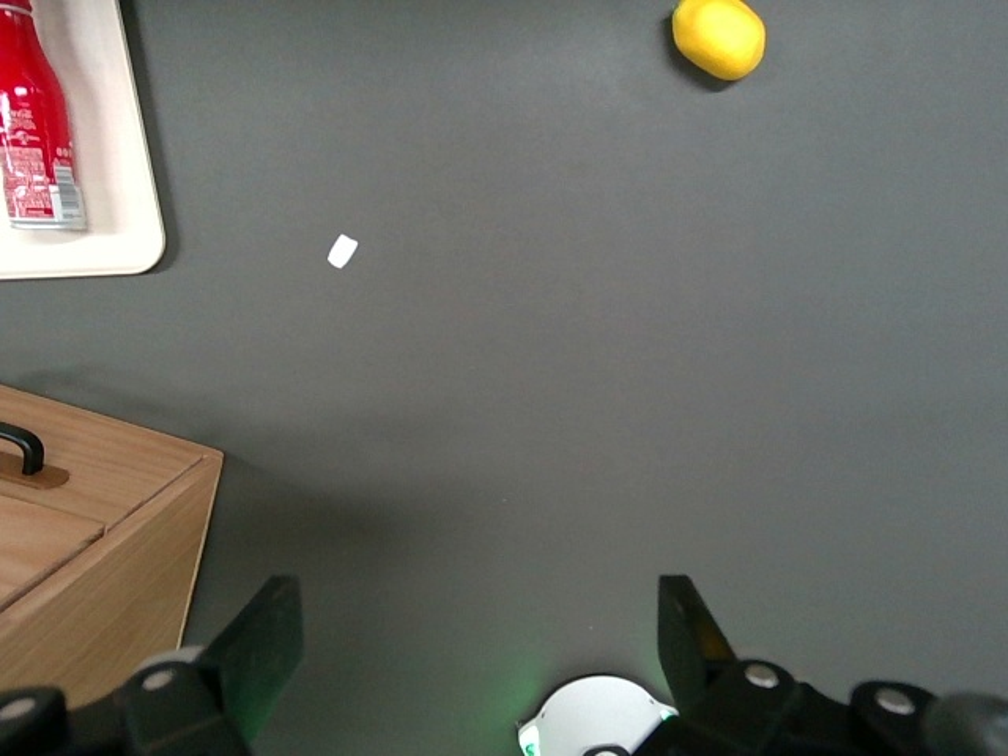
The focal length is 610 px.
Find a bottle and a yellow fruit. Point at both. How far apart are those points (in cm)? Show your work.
Bottle: pixel (37, 142), depth: about 48.7 cm
Yellow fruit: pixel (718, 32), depth: about 47.9 cm
Gap in the image plane: about 55.6 cm
Depth gap = 48.7 - 47.9 = 0.8 cm
Total distance = sqrt(gap in the image plane^2 + depth gap^2) = sqrt(55.6^2 + 0.8^2) = 55.6 cm
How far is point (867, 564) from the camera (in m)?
0.661
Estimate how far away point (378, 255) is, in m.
0.562
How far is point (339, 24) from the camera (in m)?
0.511
